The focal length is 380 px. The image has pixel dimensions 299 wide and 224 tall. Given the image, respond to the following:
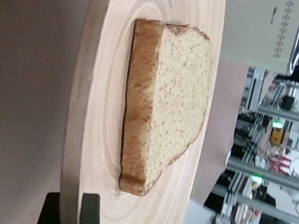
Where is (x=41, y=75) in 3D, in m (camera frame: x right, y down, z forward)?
(-0.099, -0.034, 0.335)

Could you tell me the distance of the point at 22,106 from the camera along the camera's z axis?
12.68 inches

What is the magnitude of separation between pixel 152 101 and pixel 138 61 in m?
0.025

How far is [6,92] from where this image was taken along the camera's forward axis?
0.298 meters

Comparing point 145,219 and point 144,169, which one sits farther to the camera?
point 145,219

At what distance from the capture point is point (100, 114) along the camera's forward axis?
20.2 centimetres

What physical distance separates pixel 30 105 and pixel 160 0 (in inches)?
6.44

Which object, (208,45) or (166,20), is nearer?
(166,20)

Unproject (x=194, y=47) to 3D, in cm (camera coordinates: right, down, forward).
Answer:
(3.1, -4.5, 26.6)

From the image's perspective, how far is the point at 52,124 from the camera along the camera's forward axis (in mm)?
375

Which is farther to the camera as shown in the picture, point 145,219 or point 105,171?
point 145,219

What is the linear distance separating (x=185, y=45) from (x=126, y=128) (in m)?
0.068

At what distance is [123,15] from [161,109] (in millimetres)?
68

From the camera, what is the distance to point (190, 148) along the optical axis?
33.6 cm

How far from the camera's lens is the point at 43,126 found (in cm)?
36.2

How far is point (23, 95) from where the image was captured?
320 mm

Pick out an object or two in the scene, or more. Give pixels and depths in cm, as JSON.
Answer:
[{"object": "bread", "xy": [162, 105], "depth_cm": 24.1}]

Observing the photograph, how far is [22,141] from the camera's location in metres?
0.337
